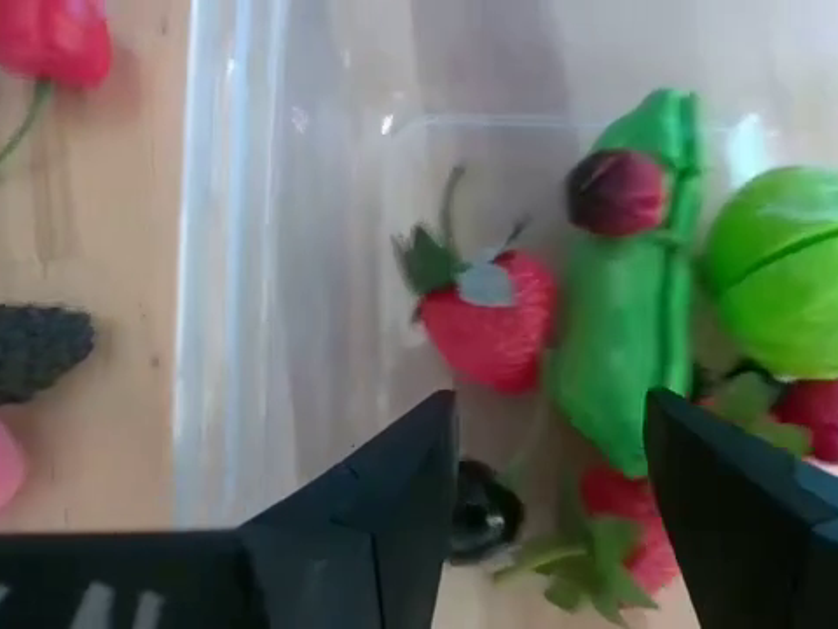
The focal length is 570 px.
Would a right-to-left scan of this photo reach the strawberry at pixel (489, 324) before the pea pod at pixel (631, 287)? no
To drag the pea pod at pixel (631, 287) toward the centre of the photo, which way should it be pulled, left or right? left
